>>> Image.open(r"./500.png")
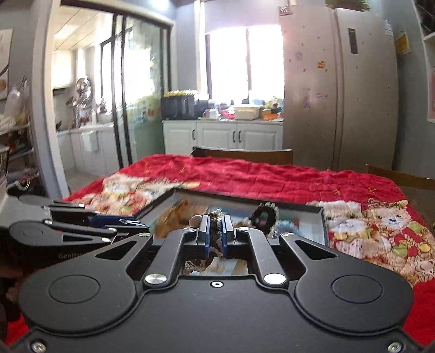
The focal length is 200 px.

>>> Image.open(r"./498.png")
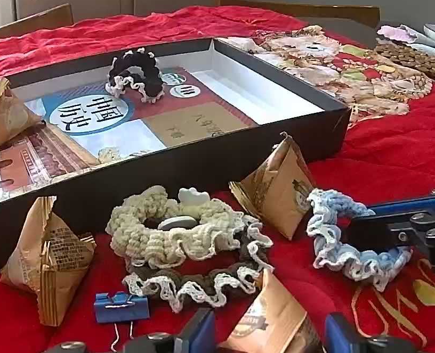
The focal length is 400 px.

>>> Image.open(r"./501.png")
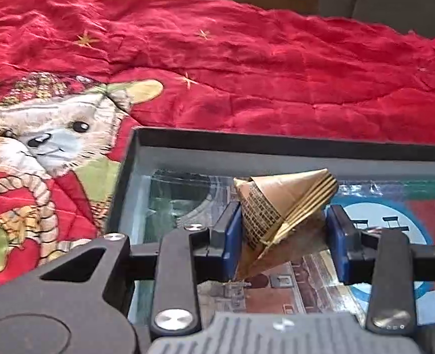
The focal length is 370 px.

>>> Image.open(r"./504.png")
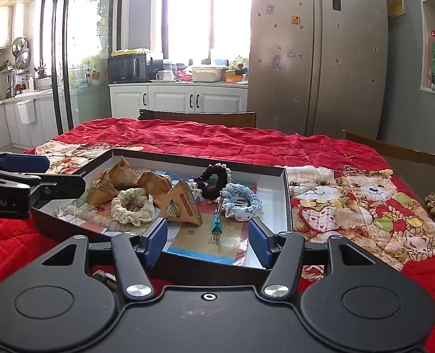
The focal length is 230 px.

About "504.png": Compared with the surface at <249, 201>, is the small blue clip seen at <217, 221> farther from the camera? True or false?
false
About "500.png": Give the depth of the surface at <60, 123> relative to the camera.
Approximately 2.999 metres.
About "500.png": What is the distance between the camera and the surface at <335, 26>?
Looks like 0.964 metres.
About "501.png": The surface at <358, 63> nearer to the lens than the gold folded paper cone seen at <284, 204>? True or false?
false
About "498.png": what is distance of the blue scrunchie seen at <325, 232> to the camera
About 0.194 metres from the camera.
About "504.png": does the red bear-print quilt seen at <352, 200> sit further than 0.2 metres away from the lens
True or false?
true
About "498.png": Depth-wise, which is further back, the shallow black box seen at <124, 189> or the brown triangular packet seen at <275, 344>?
The shallow black box lies farther out.
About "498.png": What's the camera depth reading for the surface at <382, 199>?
The depth is 0.259 metres.
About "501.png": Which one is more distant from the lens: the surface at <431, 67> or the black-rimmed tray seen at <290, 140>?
The surface at <431, 67> is further.
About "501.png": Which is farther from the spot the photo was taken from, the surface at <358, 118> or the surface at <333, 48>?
The surface at <333, 48> is deeper.
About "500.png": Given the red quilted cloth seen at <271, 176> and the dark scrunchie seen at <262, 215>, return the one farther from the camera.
The red quilted cloth is more distant.
